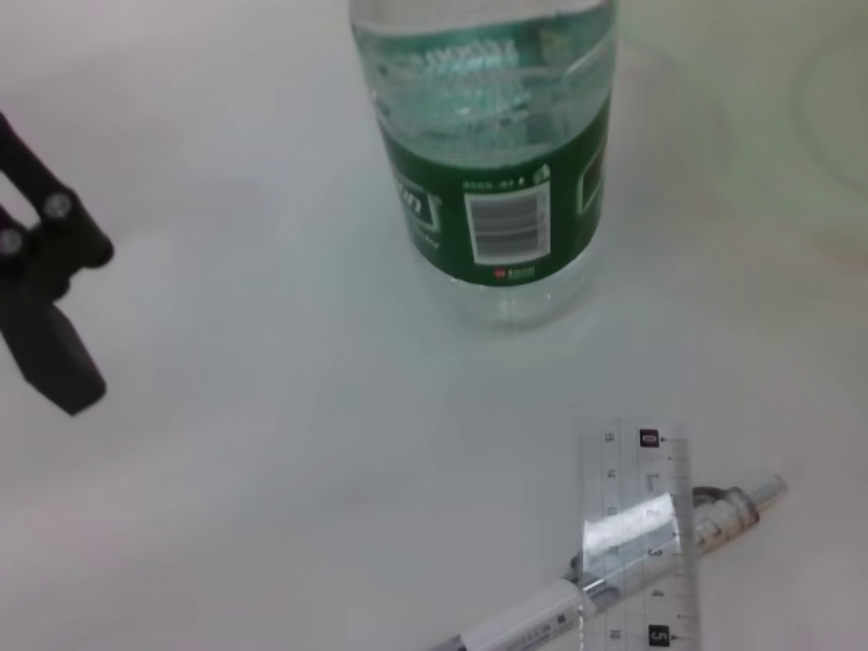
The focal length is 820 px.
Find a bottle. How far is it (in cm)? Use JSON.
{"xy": [488, 149], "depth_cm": 18.7}
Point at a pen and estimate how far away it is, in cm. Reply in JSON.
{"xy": [544, 616], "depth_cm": 20.8}
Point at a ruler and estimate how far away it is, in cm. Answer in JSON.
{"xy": [638, 541], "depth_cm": 21.6}
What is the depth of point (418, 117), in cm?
18.5
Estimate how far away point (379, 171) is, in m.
0.297
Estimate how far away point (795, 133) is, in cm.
28.1
